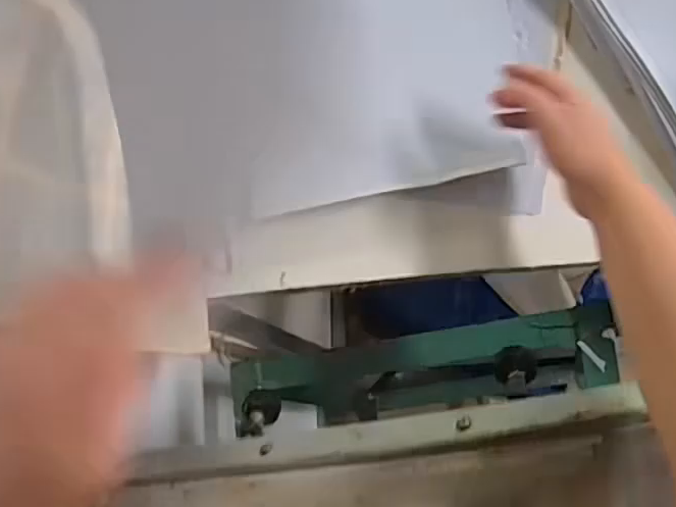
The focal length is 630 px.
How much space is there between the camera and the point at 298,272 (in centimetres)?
61.1

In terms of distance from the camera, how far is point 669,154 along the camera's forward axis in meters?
0.509

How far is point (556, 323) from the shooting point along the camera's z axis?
65.6cm

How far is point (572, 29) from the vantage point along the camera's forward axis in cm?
58.8

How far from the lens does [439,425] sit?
473mm

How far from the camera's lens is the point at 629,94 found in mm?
545

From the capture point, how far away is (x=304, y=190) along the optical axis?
62.1 centimetres

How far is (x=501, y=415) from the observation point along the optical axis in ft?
1.512

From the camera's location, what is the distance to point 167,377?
80.8 centimetres
